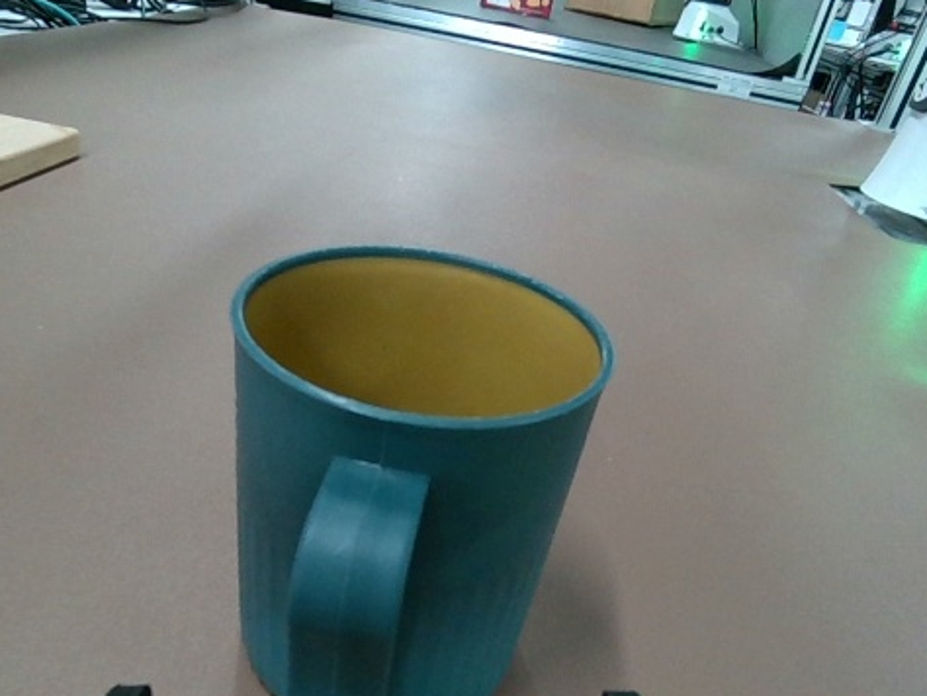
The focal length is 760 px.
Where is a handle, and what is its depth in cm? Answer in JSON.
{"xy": [354, 550], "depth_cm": 11.9}
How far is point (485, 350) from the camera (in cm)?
19.6
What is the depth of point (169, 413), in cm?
27.9
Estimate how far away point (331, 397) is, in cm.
13.0
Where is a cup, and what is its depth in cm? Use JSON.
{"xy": [419, 388], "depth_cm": 20.4}
